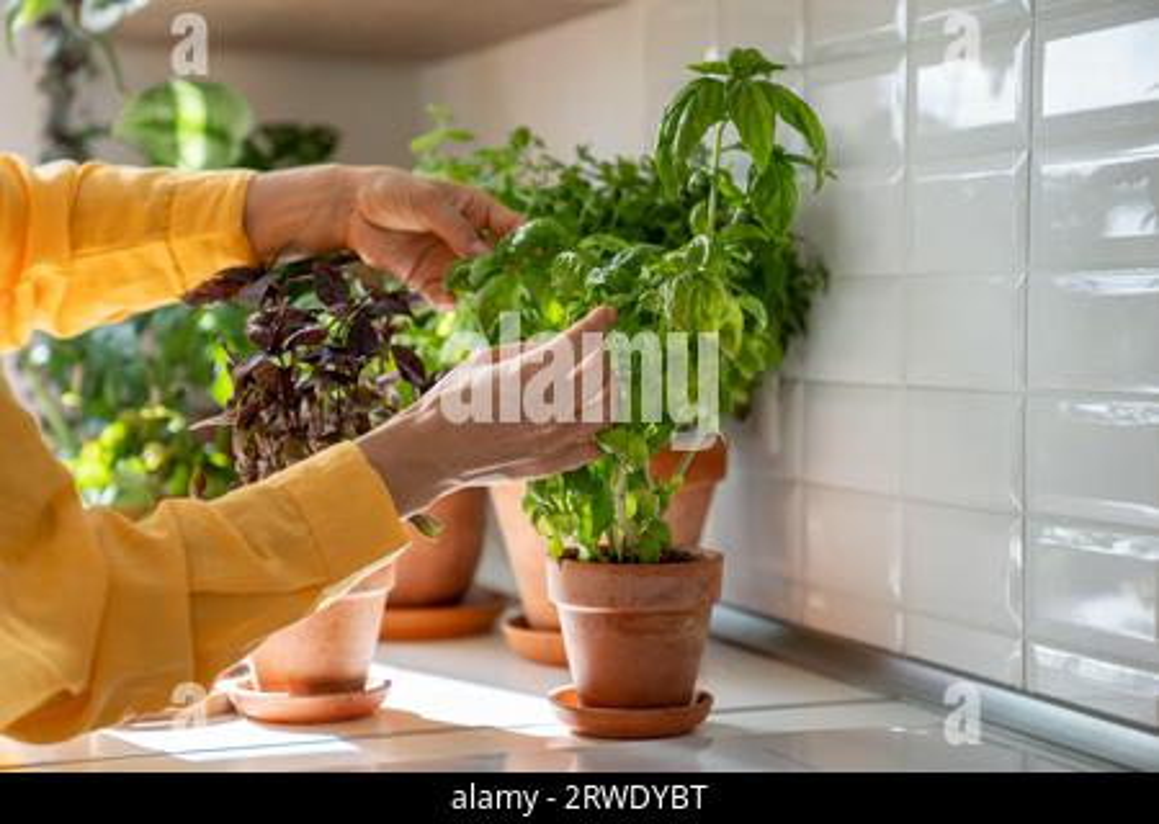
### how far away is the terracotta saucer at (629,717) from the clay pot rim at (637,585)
about 9cm

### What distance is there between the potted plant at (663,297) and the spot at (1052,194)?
about 28cm

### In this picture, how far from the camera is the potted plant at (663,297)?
about 179cm

